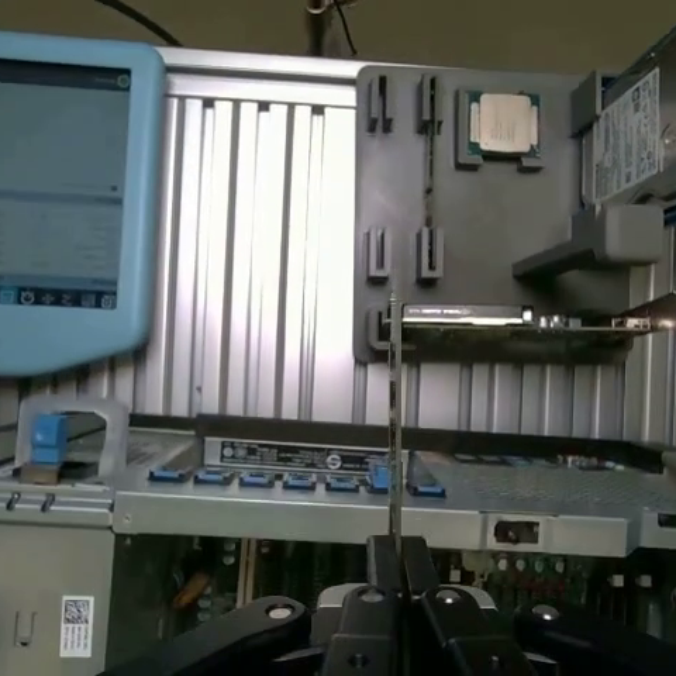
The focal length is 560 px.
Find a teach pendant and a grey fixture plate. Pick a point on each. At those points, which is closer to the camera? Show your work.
Teach pendant: at (16, 183), depth ≈ 36.4 cm
Grey fixture plate: at (495, 240), depth ≈ 40.7 cm
Depths: 36.4 < 40.7
Answer: teach pendant
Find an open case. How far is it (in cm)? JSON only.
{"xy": [326, 513], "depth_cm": 23.6}
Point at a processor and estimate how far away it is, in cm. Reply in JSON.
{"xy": [502, 124], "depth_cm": 39.5}
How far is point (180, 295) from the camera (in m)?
0.400
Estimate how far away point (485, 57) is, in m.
1.292
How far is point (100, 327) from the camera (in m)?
0.359
